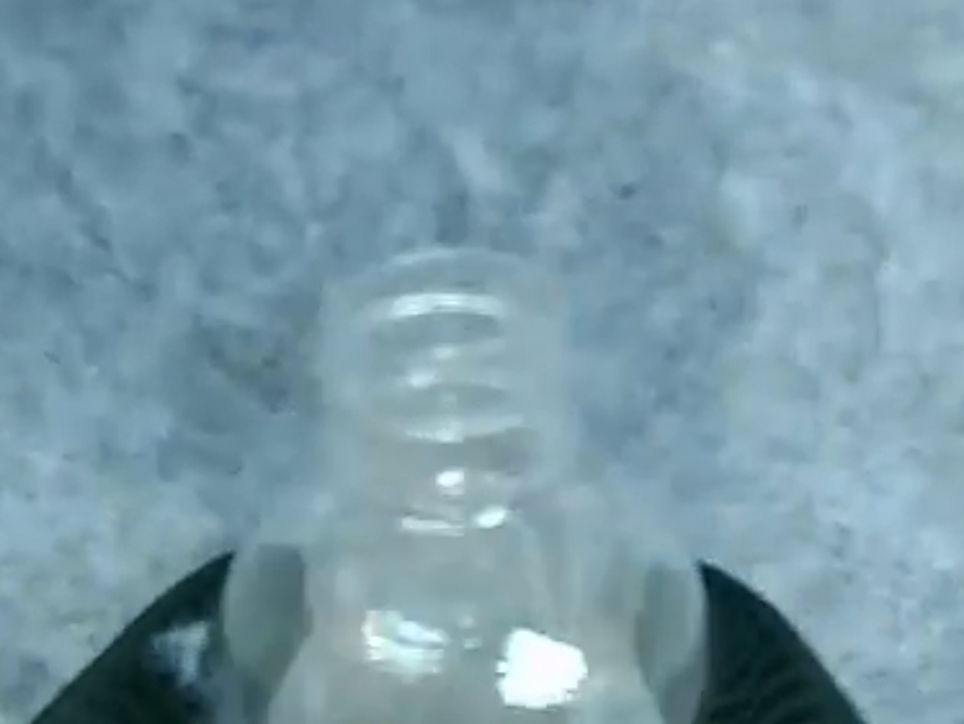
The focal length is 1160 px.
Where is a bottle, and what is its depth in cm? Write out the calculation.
Location: (431, 645)
Edges: (222, 615), (702, 615)
Size in the image = 702 - 222 = 480 px
Actual size: about 4.5 cm
Depth = focal length * actual size / size in the image = 1160 * 4.5 / 480 = 10.9 cm
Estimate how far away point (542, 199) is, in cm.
10.5
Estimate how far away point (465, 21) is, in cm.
9.8
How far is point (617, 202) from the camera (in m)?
0.10
